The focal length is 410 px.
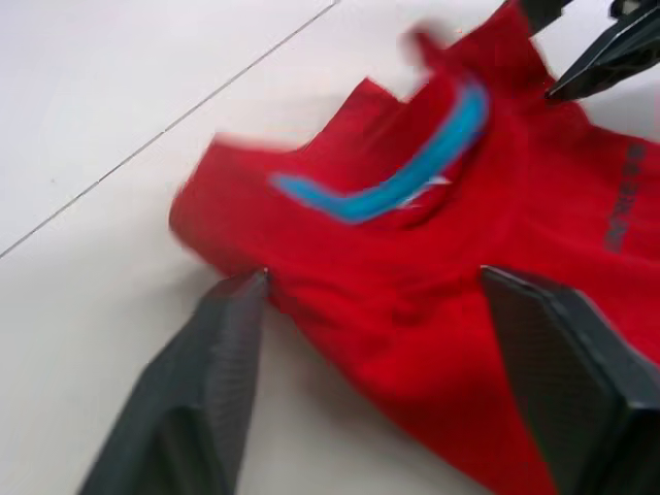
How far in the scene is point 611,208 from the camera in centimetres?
15.8

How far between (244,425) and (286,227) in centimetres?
5.2

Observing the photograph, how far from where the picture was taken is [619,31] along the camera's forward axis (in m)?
0.17

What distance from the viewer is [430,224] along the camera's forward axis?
0.14 meters

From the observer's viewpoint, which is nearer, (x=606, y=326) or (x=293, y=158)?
(x=606, y=326)

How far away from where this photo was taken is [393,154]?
0.15m

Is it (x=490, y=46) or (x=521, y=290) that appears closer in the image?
(x=521, y=290)

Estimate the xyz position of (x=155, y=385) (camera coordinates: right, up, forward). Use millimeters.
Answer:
(-27, -21, 61)

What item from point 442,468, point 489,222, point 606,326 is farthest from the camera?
point 489,222

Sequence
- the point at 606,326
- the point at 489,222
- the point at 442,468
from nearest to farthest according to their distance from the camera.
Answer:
the point at 606,326 → the point at 442,468 → the point at 489,222

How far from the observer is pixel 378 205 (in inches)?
5.63

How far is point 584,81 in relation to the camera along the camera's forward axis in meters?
0.17

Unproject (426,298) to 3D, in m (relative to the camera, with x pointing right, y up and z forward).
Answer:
(0.027, -0.015, 0.115)

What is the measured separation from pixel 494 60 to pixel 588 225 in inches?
3.09

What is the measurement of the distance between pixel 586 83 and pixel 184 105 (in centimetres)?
17.7

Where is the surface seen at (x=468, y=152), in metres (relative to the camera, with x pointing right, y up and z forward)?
(0.054, 0.036, 0.157)

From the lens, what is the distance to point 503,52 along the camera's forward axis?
0.17 meters

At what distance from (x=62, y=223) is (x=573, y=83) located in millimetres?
211

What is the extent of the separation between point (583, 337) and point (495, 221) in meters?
0.08

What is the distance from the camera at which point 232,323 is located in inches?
2.82

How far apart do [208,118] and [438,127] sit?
0.10m

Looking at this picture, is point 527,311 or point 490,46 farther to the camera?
point 490,46

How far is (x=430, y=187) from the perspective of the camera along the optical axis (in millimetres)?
151
